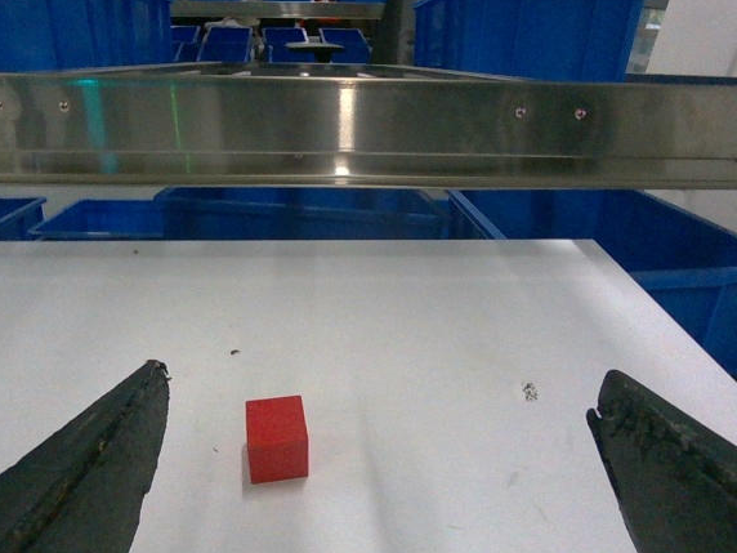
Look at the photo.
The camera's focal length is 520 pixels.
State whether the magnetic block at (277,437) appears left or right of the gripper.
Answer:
left
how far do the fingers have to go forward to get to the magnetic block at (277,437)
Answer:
12.7 centimetres
